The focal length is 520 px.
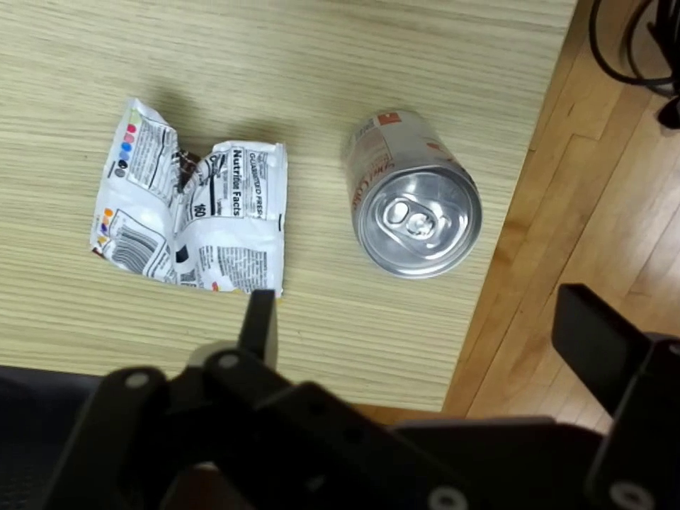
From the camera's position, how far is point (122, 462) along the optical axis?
8.2cm

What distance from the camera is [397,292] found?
0.36 meters

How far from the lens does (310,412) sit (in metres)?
0.09

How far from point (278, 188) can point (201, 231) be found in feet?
0.19

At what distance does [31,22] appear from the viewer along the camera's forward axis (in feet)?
0.91

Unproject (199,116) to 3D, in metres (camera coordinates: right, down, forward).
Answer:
(-0.084, -0.082, 0.304)

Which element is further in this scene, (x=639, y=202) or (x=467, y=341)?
(x=467, y=341)

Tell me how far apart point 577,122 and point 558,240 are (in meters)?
0.26

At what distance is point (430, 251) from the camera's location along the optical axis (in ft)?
0.76

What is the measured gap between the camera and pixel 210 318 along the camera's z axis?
36.9cm

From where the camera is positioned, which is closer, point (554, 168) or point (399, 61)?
point (399, 61)

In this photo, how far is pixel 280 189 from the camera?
0.29 meters

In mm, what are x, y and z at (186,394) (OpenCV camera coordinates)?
(-32, 29, 107)

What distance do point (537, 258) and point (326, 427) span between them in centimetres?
117.9

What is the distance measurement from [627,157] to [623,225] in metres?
0.15

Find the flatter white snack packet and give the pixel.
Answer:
(236,240)

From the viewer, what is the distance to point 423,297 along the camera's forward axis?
1.206 ft

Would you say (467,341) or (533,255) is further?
(467,341)
